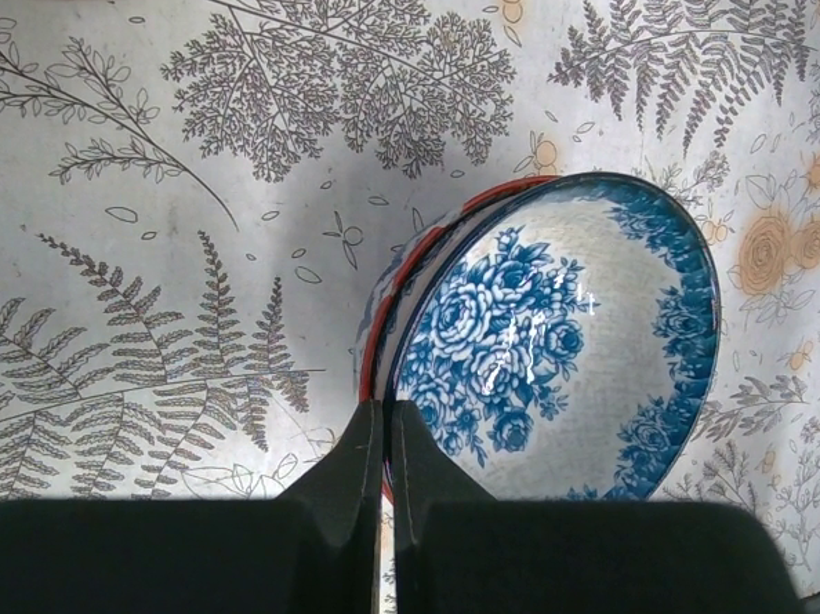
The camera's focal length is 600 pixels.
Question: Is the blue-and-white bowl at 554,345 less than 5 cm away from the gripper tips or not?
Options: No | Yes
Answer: No

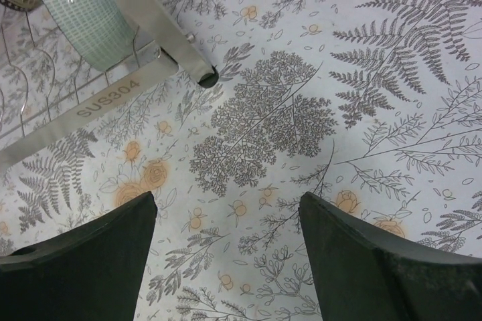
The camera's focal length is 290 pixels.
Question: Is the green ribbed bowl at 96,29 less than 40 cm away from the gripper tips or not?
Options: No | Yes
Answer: Yes

